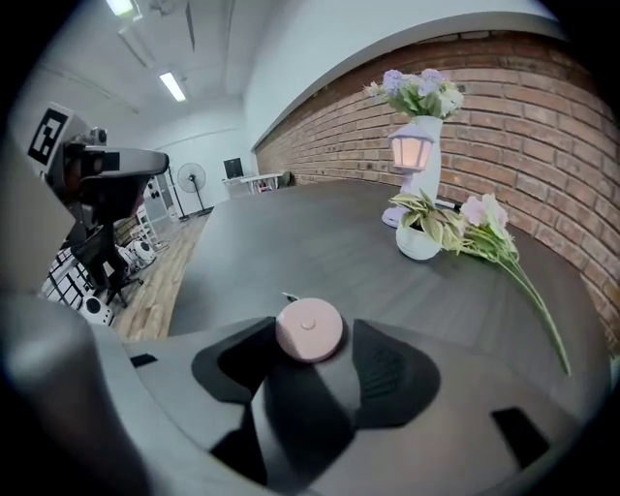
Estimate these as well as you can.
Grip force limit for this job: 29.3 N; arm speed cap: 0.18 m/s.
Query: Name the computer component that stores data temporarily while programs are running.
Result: RAM
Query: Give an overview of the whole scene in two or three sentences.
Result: A gripper reaches over a dark tabletop, with a round pale pink object between its fingers. On the right, a white vase of flowers, a purple lantern, a small potted plant and a loose flower stem sit near a brick wall. Another robot arm or gripper is visible on the left, and a standing fan and a white table are in the background of the room.
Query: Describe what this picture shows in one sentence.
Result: A wrist-camera view shows a gripper with a round pale pink object between its dark fingers, above a dark table with flowers, a small lantern and a potted plant beside a brick wall.
Query: Where along the depth axis is the tape measure seen at (308, 330), counting from the camera? Roughly is fine. Use a full sentence.
Result: The range from the camera to the tape measure seen at (308, 330) is 10 cm.
Query: Along the viewing direction, how far away is pixel (304, 230)? Roughly is fine. Use a full sentence.
Result: The depth of pixel (304, 230) is 27 cm.
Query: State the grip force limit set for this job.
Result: 29.3 N
